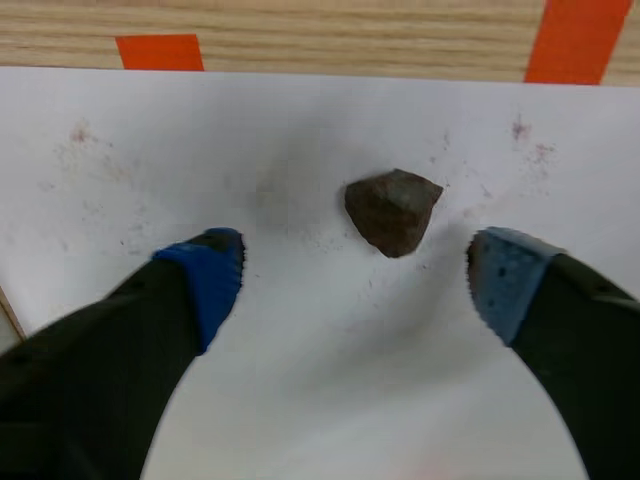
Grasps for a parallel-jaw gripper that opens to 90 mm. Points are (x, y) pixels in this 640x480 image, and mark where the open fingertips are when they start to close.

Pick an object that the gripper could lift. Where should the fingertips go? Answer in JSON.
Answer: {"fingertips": [[296, 146], [477, 248]]}

